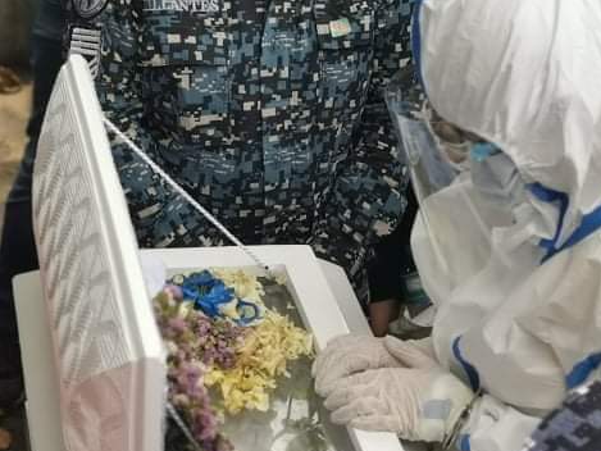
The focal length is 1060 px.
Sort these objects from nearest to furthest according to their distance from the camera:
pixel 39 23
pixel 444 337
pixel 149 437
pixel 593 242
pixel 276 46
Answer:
pixel 149 437
pixel 593 242
pixel 444 337
pixel 276 46
pixel 39 23

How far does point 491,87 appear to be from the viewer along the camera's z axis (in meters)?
1.09

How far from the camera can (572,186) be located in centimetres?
110

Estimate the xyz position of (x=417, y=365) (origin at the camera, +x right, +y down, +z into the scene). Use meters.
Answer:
(0.14, 0.17, 1.32)

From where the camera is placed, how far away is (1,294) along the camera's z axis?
7.90ft

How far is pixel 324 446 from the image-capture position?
1.25 meters

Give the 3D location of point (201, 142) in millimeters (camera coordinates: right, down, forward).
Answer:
(-153, -128, 1652)

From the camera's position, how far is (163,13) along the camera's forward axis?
5.15 feet

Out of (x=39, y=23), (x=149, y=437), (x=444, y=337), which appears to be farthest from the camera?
(x=39, y=23)

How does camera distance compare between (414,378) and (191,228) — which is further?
(191,228)

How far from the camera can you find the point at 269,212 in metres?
1.74

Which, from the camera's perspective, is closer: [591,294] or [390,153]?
[591,294]

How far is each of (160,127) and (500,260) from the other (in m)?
0.65

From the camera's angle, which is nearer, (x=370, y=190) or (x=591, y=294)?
(x=591, y=294)

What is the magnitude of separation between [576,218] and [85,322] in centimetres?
51

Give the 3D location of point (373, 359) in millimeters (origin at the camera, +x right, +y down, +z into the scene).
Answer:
(90, 165, 1314)

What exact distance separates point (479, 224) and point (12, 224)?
1.41m

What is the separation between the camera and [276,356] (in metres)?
1.33

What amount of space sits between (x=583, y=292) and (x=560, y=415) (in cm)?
35

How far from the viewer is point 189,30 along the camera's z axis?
1582 mm

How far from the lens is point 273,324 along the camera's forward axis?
1.37 meters

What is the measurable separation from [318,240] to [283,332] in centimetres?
45

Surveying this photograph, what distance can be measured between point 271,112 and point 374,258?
15.2 inches
